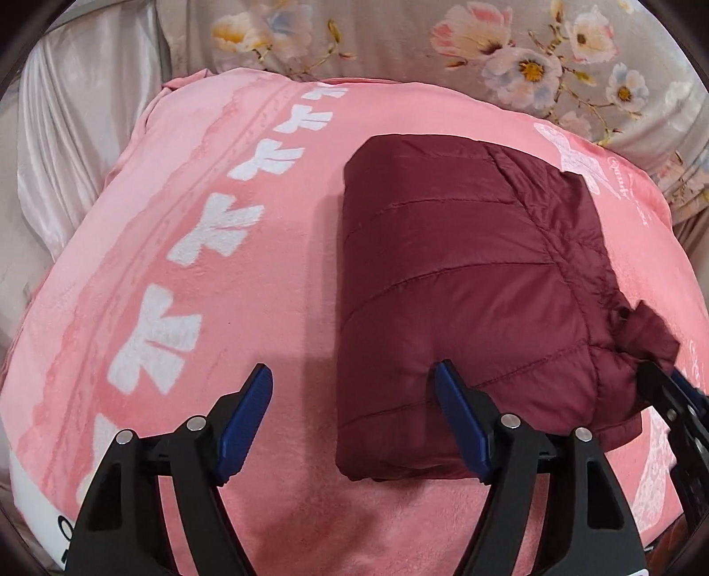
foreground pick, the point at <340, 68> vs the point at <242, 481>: the point at <242, 481>
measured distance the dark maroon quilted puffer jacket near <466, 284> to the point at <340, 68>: 67.7 cm
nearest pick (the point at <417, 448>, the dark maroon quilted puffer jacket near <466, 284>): the point at <417, 448>
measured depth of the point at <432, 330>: 12.3 cm
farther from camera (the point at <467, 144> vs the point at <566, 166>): the point at <566, 166>
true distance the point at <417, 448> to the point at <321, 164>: 36.0 cm
